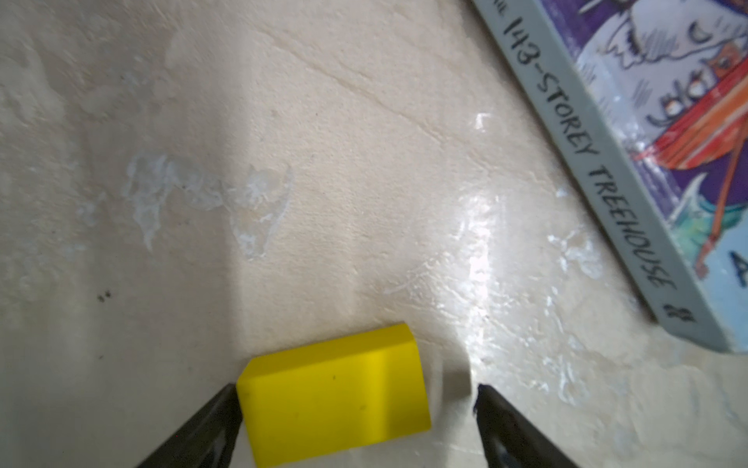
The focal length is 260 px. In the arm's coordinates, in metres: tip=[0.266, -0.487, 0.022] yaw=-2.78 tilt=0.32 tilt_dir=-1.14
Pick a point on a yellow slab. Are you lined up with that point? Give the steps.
Yellow slab: at (328, 397)
Where the gripper would land: (357, 377)
Offset right in the image ≈ -0.009 m
Offset up in the image ≈ -0.001 m
Image right, in the arm's axes = (cos(yaw), sin(yaw)) = (cos(-2.78), sin(-2.78)) = (-0.935, -0.354)
Image up, in the arm's axes = (-sin(yaw), cos(yaw)) = (0.354, -0.935)
Move = offset right * image right + offset up * image up = -0.009 * (-0.935, -0.354) + (-0.001) * (0.354, -0.935) = (0.008, 0.004) m
Target = tip + move = (0.266, -0.487) + (0.008, 0.004) = (0.274, -0.483) m
Length of the move = sqrt(0.008^2 + 0.004^2) = 0.009 m
Lined up (within 0.02 m)? 0.009 < 0.02, so yes
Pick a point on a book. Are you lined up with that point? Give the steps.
Book: at (632, 72)
Where the gripper would land: (357, 377)
Offset right in the image ≈ 0.078 m
Offset up in the image ≈ 0.092 m
Image right, in the arm's axes = (cos(yaw), sin(yaw)) = (cos(-2.78), sin(-2.78)) = (-0.935, -0.354)
Image up, in the arm's axes = (-sin(yaw), cos(yaw)) = (0.354, -0.935)
Move = offset right * image right + offset up * image up = 0.078 * (-0.935, -0.354) + 0.092 * (0.354, -0.935) = (-0.040, -0.114) m
Target = tip + move = (0.266, -0.487) + (-0.040, -0.114) = (0.226, -0.601) m
Length of the move = sqrt((-0.040)^2 + (-0.114)^2) = 0.121 m
Lined up (within 0.02 m)? 0.121 >= 0.02, so no
